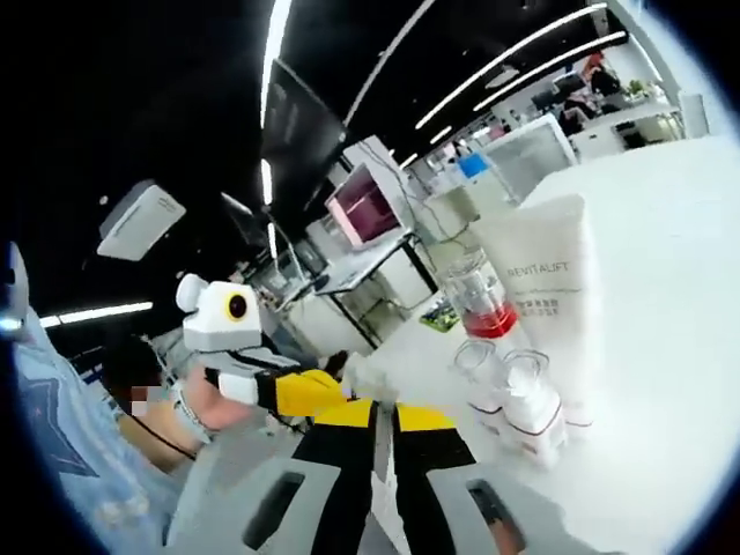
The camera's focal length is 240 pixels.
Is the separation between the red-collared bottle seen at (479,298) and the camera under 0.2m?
Yes.

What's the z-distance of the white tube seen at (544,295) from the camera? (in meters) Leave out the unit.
0.096

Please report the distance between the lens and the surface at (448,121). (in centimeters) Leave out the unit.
406.5

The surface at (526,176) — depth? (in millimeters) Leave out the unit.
973

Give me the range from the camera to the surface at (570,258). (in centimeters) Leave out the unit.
7.7

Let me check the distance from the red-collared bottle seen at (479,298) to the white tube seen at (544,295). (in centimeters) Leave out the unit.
5.0

